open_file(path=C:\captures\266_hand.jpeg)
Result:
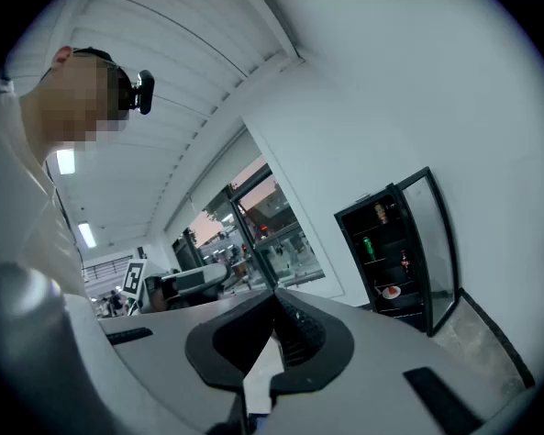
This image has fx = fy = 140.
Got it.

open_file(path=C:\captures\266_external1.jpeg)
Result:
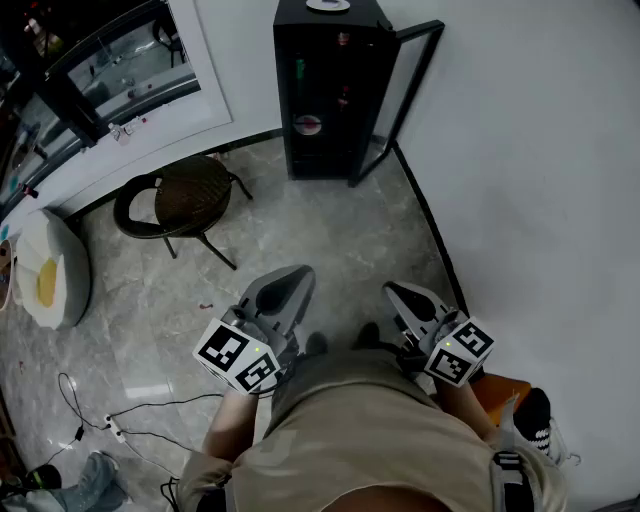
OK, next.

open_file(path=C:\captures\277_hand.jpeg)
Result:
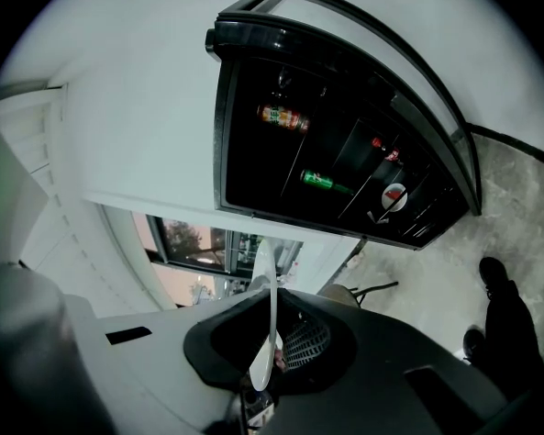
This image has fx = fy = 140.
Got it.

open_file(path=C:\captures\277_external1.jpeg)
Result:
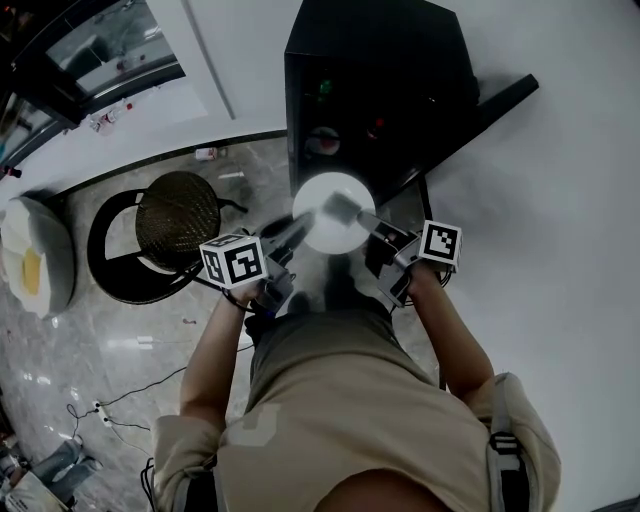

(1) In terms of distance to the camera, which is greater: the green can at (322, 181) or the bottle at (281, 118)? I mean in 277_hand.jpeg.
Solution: The green can.
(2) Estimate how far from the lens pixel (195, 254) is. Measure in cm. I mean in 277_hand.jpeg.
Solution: Roughly 144 cm.
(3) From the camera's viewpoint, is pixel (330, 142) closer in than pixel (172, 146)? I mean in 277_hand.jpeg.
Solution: Yep.
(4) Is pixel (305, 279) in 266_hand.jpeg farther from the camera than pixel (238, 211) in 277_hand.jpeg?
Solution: Yep.
